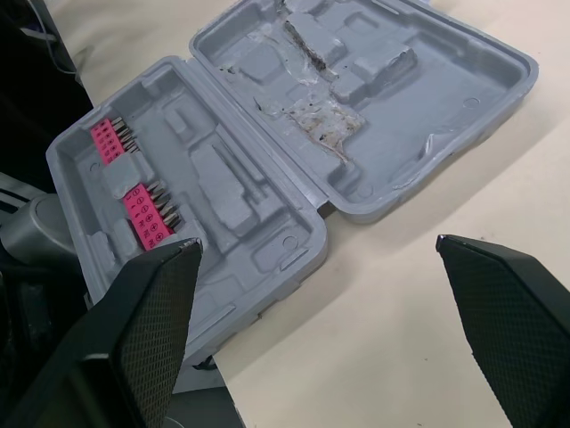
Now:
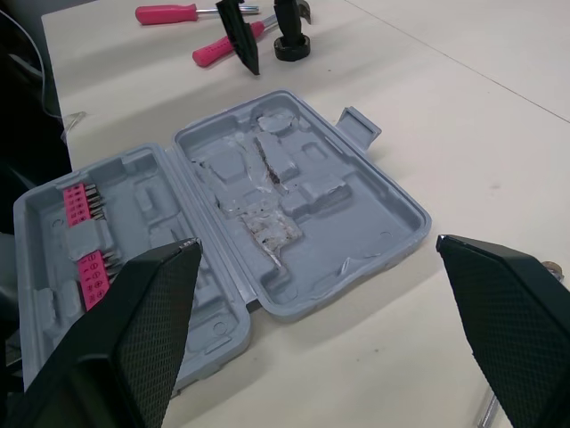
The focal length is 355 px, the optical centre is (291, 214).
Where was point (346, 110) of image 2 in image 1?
out of view
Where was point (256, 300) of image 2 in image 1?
[329, 203]
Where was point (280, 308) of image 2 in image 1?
[358, 206]
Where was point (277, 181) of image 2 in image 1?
[323, 66]
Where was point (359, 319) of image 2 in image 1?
[455, 206]
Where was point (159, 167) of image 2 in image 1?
[184, 81]
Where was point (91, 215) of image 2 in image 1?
[124, 149]
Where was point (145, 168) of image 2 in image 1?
[170, 89]
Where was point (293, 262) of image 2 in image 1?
[361, 155]
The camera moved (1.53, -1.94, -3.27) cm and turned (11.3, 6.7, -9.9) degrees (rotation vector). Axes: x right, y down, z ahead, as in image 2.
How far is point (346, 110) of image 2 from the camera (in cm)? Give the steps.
Match in image 1: out of view, so can't triangulate
Depth ≈ 27.6 cm
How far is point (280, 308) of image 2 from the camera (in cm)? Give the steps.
Match in image 1: (358, 206)
Lens distortion: small
Without the rotation = (358, 206) rotated by (-11.3, -6.7, 9.9) degrees = (311, 284)
Shift in x = 311 - 280 = 31 px
Pixels from centre = 311 - 291 = 20 px
Depth = (focal length × move right - pixels from centre × move ahead) / shift = (355 × 1.53 - 20 × (-3.27)) / 31 = (543.15 - (-65.4)) / 31 = 608.55 / 31 = 19.6 cm
